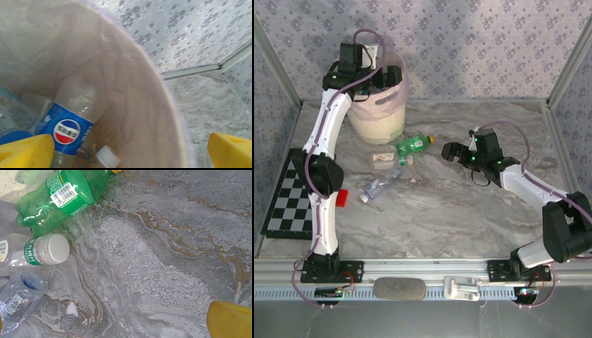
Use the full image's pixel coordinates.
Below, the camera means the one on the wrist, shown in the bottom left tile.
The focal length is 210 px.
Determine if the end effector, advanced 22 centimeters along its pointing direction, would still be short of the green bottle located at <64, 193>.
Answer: Nope.
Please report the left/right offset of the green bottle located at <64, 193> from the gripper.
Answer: Estimate: 4.5 centimeters to the left.
